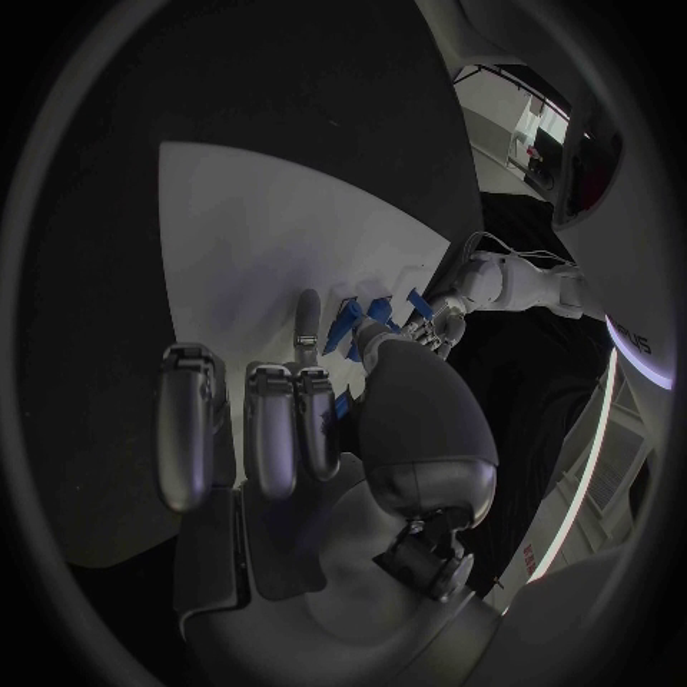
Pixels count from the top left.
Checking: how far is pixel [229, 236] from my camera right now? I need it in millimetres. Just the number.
76
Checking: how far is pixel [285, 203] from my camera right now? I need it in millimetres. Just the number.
86
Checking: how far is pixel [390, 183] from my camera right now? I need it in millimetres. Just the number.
127
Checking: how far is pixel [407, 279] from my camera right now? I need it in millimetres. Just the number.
252
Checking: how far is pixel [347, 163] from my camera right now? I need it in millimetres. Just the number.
94
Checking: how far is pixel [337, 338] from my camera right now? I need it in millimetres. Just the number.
169
